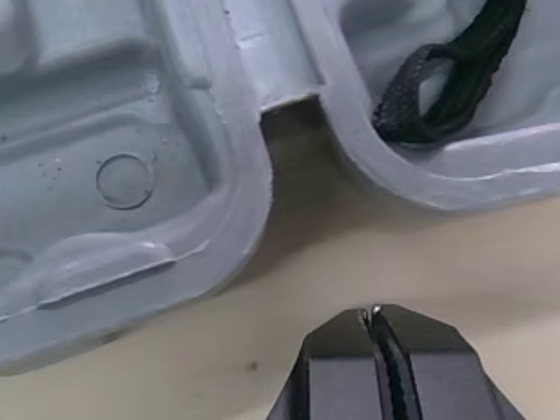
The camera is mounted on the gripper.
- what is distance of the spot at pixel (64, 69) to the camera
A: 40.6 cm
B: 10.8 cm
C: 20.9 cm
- B
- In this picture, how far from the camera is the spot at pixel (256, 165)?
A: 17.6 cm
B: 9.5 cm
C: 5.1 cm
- B
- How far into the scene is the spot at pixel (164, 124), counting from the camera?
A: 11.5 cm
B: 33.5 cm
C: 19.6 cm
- A
